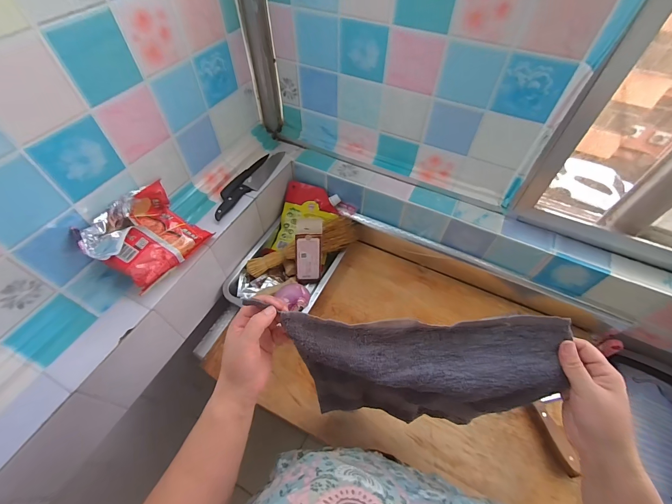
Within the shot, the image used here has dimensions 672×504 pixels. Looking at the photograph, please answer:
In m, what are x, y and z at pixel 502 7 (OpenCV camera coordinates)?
(0.240, -0.354, 0.451)

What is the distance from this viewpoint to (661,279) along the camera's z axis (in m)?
0.583

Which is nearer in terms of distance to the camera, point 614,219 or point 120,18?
point 120,18

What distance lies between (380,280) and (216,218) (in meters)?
0.393

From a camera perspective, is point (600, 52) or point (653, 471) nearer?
point (600, 52)

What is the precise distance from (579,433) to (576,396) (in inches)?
1.55

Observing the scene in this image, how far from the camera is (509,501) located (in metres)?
0.520

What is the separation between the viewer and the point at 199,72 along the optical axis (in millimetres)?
570

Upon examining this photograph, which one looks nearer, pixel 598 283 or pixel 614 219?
pixel 614 219

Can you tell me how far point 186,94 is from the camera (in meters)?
0.567

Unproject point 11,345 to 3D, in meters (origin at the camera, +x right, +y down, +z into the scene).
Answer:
(-0.470, 0.135, 0.452)

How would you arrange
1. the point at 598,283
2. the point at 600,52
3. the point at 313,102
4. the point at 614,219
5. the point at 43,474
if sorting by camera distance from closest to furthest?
1. the point at 600,52
2. the point at 43,474
3. the point at 614,219
4. the point at 598,283
5. the point at 313,102

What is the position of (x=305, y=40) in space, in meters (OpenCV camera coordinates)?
(-0.059, -0.415, 0.612)

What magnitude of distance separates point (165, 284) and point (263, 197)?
0.317 meters

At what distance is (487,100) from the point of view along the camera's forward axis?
549 mm

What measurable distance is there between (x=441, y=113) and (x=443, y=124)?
0.92 inches

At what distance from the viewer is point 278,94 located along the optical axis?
742 millimetres

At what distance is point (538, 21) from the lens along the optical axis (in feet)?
1.471

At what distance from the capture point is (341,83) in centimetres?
65.0

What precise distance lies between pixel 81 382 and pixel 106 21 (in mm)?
513

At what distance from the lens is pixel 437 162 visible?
67.8 cm

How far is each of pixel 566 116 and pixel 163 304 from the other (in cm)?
92.7

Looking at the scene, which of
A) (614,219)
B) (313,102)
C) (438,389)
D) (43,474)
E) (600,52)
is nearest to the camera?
(438,389)
